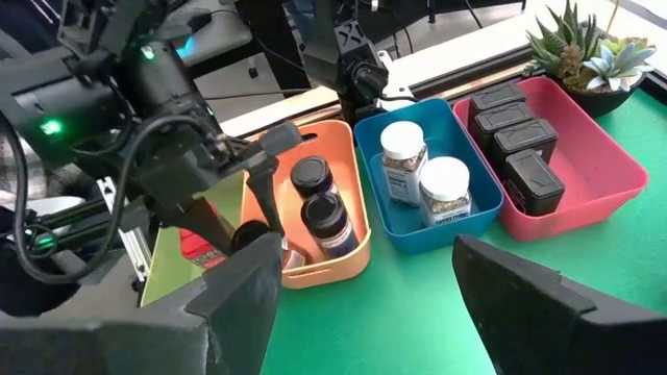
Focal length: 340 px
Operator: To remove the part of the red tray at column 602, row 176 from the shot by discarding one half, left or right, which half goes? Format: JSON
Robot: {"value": "right"}
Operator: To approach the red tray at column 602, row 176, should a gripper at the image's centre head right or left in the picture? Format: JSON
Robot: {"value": "right"}
